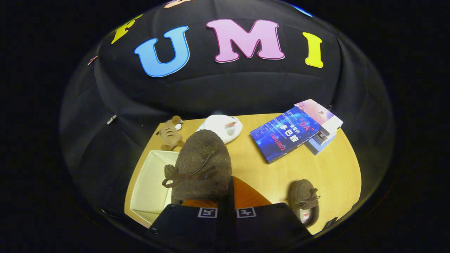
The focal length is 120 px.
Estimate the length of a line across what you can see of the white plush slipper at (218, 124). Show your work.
Real span ~ 15.5 cm
Endpoints: (205, 118), (239, 134)
Span in the image = sqrt((239 - 205)**2 + (134 - 118)**2) = 38 px
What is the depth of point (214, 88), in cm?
58.5
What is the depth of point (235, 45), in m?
0.39
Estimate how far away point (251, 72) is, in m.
0.51
